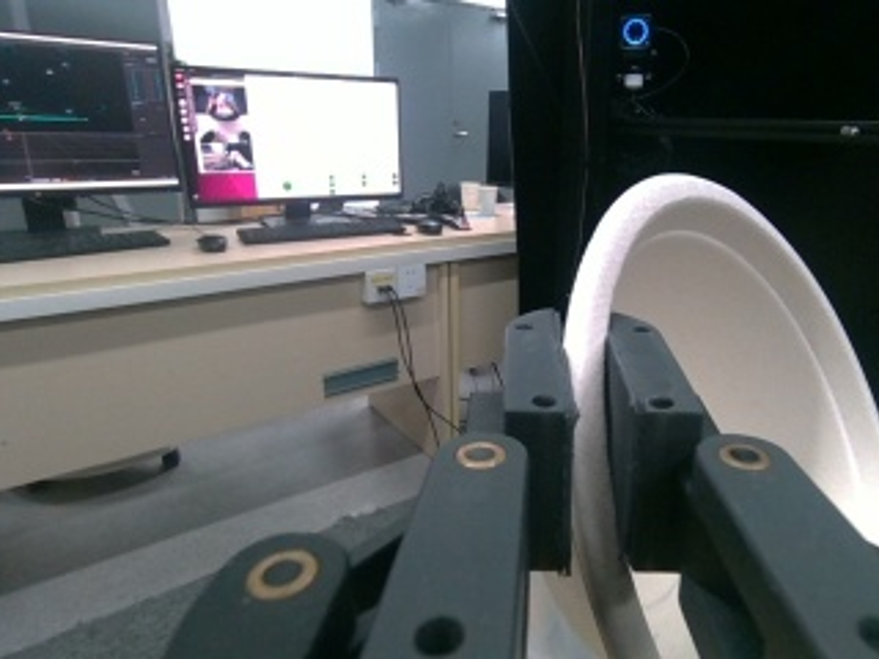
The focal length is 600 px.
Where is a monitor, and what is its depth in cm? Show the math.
Position in the image: (287, 133)
Edges: (181, 140), (400, 152)
Apparent size = sqrt((400 - 181)^2 + (152 - 140)^2) = 219 px
True size ≈ 60.9 cm
Distance from the camera = focal length * true size / apparent size = 600 * 60.9 / 219 = 166.8 cm
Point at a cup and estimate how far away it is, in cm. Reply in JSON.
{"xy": [484, 196], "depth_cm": 206.1}
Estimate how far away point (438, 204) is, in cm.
194.6
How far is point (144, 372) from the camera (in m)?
1.288
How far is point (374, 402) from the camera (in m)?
2.243
